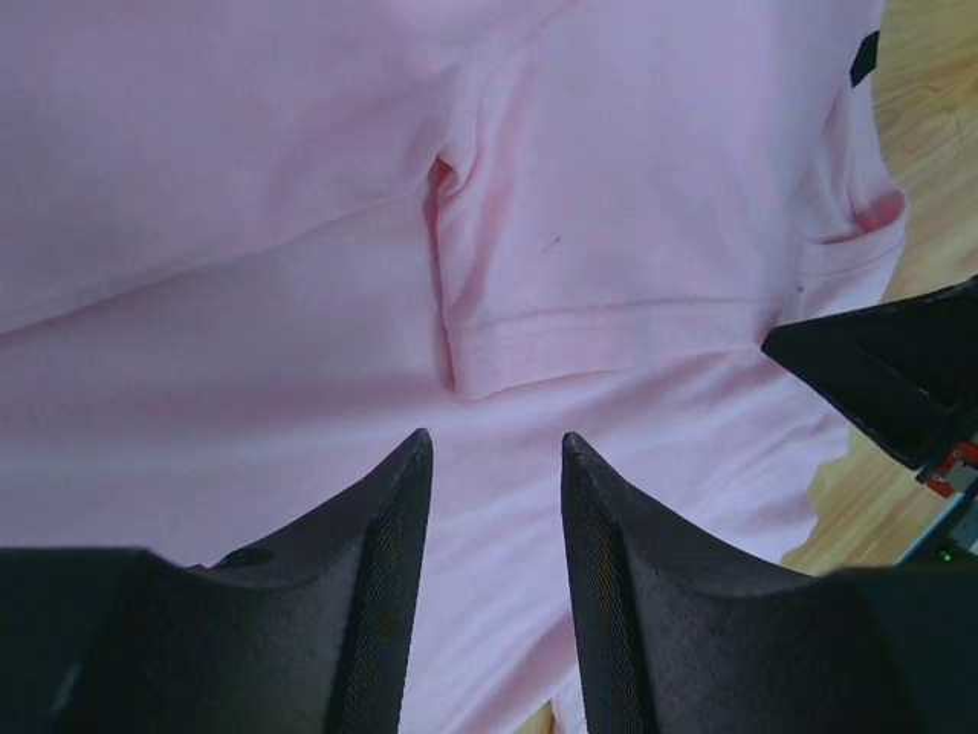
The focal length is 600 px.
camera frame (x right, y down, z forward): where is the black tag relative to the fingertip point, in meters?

(0.156, -0.150, 0.101)

